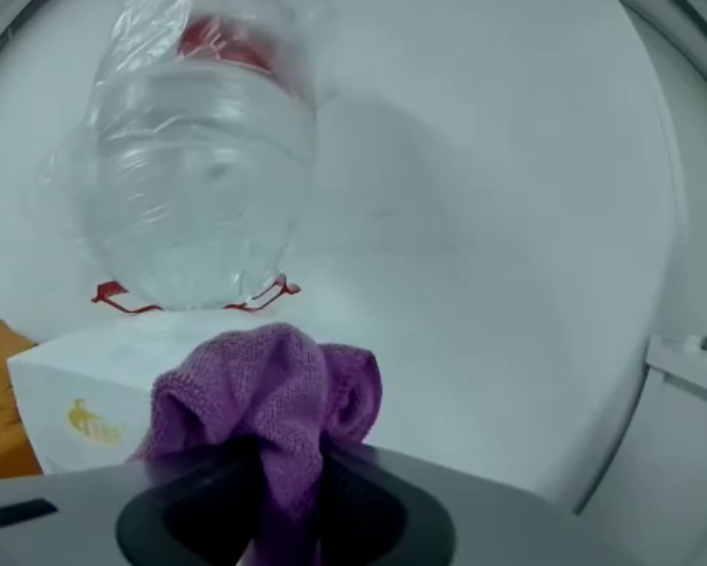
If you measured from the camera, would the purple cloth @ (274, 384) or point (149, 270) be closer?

The purple cloth @ (274, 384), I think.

